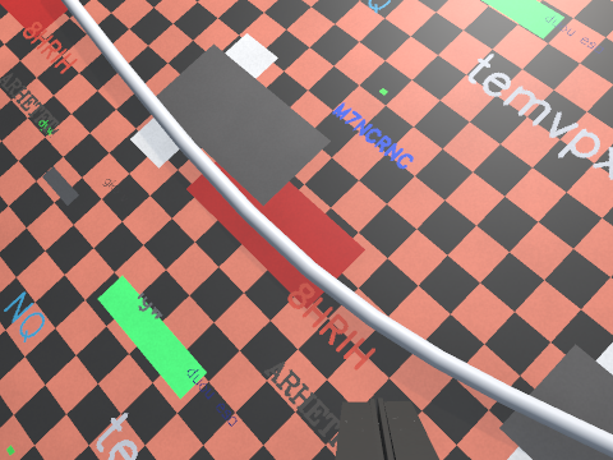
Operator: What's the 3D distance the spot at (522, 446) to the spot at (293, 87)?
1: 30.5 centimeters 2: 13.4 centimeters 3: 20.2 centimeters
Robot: 2
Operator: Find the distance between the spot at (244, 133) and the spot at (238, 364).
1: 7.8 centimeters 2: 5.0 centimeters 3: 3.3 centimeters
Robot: 1
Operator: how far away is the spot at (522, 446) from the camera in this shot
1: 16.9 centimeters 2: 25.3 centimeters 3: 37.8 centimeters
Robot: 1
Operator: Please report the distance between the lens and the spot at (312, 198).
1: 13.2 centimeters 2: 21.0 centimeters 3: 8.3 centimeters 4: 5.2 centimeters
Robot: 2
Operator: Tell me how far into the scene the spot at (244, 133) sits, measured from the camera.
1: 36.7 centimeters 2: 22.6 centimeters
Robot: 2
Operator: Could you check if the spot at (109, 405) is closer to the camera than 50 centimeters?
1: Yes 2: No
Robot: 1
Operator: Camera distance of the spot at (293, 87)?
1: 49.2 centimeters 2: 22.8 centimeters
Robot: 2
